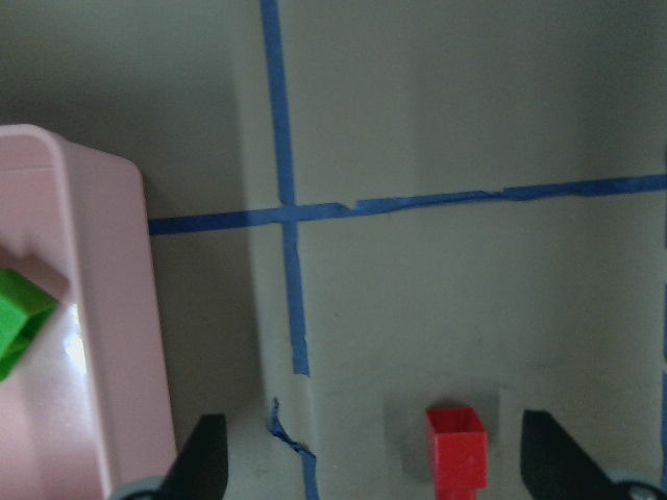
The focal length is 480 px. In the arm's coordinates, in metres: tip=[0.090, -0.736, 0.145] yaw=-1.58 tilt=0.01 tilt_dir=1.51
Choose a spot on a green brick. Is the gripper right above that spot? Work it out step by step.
Green brick: pixel (26, 306)
Where the gripper would land: (357, 320)
Error right in the image ≈ -0.188 m
Error up in the image ≈ 0.019 m
Image right, in the arm's axes = (cos(yaw), sin(yaw)) = (cos(-1.58), sin(-1.58)) = (-0.009, -1.000)
Image up, in the arm's axes = (-sin(yaw), cos(yaw)) = (1.000, -0.009)
Move = error right × image right + error up × image up = -0.188 × (-0.009, -1.000) + 0.019 × (1.000, -0.009) = (0.021, 0.188) m
Goal = tip + move = (0.090, -0.736) + (0.021, 0.188) = (0.111, -0.548) m
Distance to move = √(0.021² + 0.188²) = 0.189 m
Lined up (within 0.02 m)? 0.189 ≥ 0.02, so no
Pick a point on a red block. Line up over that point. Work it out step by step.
Red block: pixel (456, 432)
Where the gripper would land: (357, 320)
Error right in the image ≈ 0.059 m
Error up in the image ≈ -0.063 m
Image right, in the arm's axes = (cos(yaw), sin(yaw)) = (cos(-1.58), sin(-1.58)) = (-0.009, -1.000)
Image up, in the arm's axes = (-sin(yaw), cos(yaw)) = (1.000, -0.009)
Move = error right × image right + error up × image up = 0.059 × (-0.009, -1.000) + (-0.063) × (1.000, -0.009) = (-0.064, -0.058) m
Goal = tip + move = (0.090, -0.736) + (-0.064, -0.058) = (0.026, -0.794) m
Distance to move = √((-0.064)² + (-0.058)²) = 0.086 m
Already lined up (within 0.02 m)? 0.086 ≥ 0.02, so no
